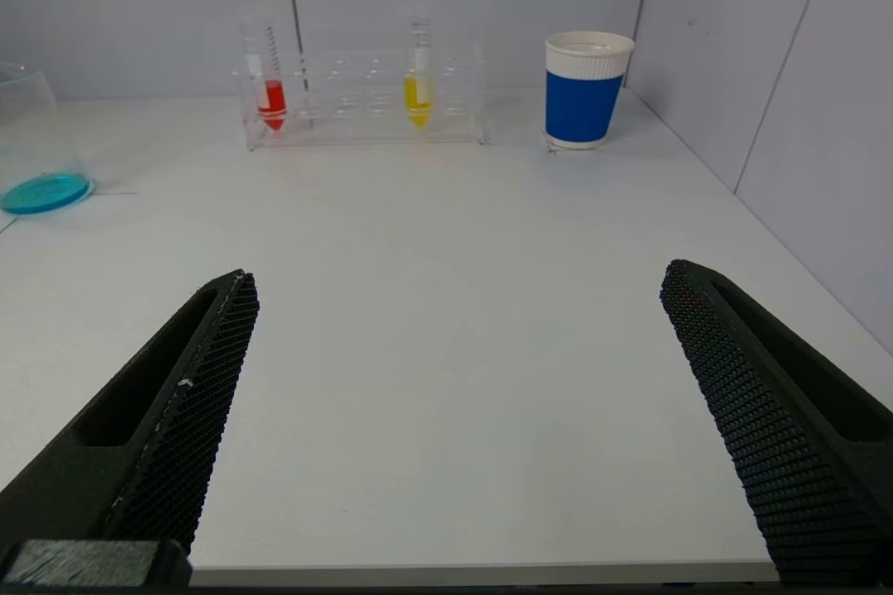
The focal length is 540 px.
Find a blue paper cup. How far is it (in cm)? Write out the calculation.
Position in the image: (589, 54)
Endpoints: (546, 90), (618, 90)
Apparent size = 618 - 546 = 72 px
Physical size: about 6.3 cm
Distance from the camera = focal length * physical size / apparent size = 540 * 6.3 / 72 = 47.2 cm
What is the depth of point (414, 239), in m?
0.40
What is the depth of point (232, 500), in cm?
23.3
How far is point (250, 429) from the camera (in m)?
0.26
